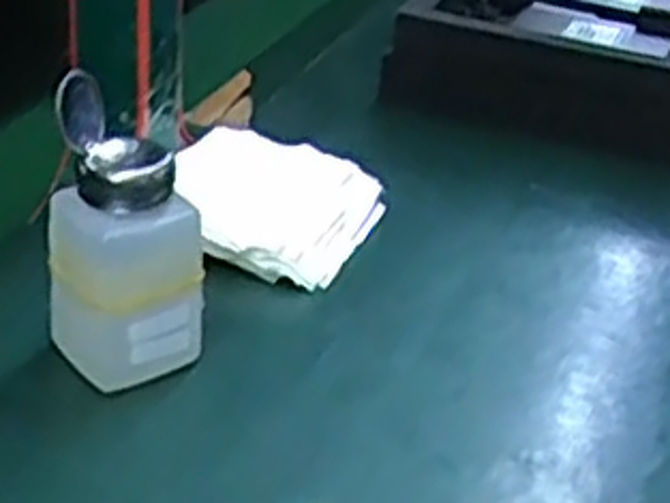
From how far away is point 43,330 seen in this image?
1.855ft

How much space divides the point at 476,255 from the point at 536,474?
0.169 m

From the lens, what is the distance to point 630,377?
575 millimetres

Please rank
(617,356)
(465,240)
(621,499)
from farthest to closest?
(465,240) → (617,356) → (621,499)

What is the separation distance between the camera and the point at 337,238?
25.32 inches

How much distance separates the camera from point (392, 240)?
2.175 ft

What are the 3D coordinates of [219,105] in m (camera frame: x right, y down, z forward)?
(-0.078, -0.099, 0.834)

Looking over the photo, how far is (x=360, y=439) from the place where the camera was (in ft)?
1.714

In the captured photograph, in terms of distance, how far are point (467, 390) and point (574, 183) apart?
242 mm

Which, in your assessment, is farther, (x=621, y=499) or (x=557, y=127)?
(x=557, y=127)

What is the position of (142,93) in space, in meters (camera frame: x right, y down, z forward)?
(-0.100, -0.083, 0.646)

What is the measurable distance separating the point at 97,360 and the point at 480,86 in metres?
0.361

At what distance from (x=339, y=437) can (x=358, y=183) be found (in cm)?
19.5

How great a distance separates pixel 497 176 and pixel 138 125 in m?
0.231

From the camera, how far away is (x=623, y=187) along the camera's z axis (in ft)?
2.489

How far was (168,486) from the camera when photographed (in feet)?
1.617

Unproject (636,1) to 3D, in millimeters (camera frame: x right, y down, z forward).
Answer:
(226, -187, 896)

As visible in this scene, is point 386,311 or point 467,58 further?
point 467,58

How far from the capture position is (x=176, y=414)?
20.98 inches

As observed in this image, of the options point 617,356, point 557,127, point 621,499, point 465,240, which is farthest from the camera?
point 557,127

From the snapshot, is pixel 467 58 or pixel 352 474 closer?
pixel 352 474

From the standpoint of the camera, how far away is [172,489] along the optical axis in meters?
0.491

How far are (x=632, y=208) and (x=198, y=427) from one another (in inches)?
13.39
